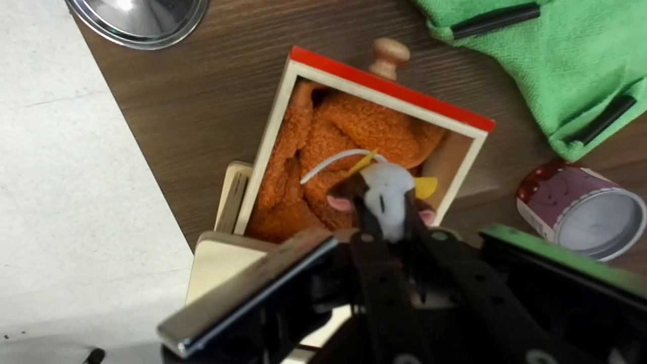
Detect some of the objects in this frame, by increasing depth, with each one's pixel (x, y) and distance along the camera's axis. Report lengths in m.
- wooden drawer box: [466, 132]; 0.197 m
- orange cloth: [309, 134]; 0.217 m
- metal lid: [144, 25]; 0.257 m
- green cloth: [567, 62]; 0.261 m
- purple tin can: [572, 206]; 0.266 m
- metal lid: [603, 226]; 0.280 m

